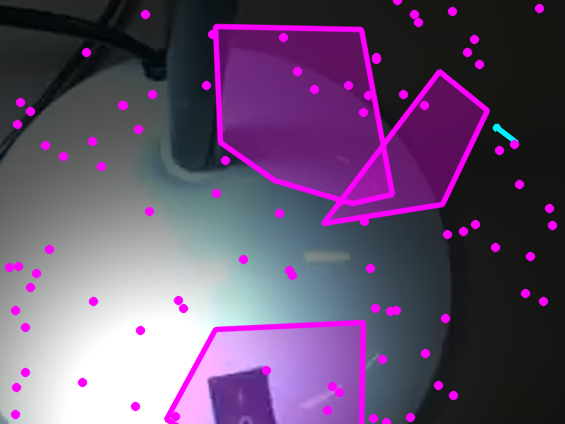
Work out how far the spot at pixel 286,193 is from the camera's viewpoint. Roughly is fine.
That's 23 centimeters.

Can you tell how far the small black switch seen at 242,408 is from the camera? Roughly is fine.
I'd say 21 centimeters.

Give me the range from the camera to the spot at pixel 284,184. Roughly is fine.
It's roughly 23 centimeters from the lens.

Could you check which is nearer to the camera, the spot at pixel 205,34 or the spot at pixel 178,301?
The spot at pixel 205,34, it seems.

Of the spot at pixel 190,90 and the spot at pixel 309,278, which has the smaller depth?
That would be the spot at pixel 190,90.

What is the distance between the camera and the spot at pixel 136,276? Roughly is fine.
Maybe 22 centimeters.

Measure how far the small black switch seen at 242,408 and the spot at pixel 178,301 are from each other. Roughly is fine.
4 centimeters

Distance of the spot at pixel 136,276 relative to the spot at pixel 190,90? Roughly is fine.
~8 centimeters

